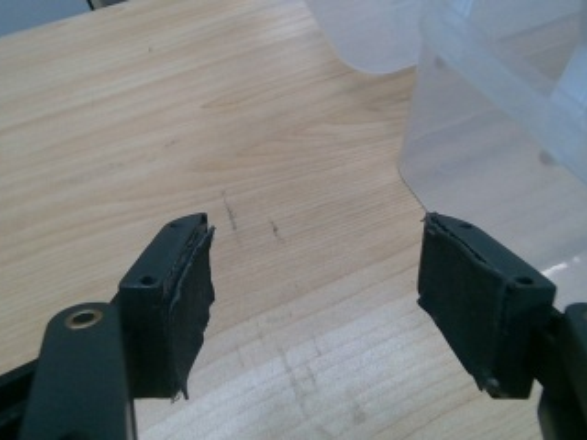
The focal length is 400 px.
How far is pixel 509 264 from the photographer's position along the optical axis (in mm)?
77

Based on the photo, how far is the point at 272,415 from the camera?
171 millimetres

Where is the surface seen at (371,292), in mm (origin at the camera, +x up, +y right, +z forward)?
(-36, 38, 200)

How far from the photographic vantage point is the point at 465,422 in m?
0.166

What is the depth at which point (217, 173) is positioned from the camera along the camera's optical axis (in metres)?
0.249

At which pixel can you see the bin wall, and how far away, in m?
[527,138], 0.142 m

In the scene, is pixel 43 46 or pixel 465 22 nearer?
pixel 465 22

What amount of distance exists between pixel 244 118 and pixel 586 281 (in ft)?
0.688

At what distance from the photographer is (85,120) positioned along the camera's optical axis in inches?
11.11

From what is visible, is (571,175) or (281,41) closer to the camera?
(571,175)

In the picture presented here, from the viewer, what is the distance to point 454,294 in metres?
0.088

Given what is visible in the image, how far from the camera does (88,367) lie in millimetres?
55

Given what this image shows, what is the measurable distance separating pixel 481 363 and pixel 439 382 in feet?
0.355

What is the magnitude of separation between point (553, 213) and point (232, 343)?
0.470 ft

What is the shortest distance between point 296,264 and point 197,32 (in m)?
0.240

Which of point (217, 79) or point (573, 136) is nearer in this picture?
point (573, 136)

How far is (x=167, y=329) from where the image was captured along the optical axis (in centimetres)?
7.1

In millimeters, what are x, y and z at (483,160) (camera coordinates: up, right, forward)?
(25, 78, 168)
